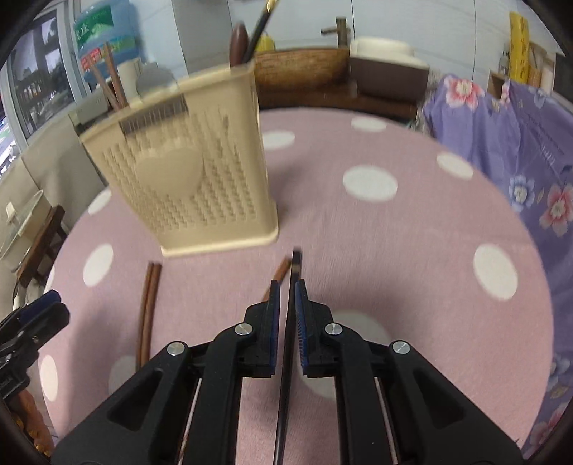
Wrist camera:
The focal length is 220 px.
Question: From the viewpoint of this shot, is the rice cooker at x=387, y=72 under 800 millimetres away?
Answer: yes

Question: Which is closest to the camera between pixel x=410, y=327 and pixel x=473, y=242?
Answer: pixel x=410, y=327

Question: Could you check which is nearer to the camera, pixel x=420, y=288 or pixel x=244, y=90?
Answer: pixel x=244, y=90

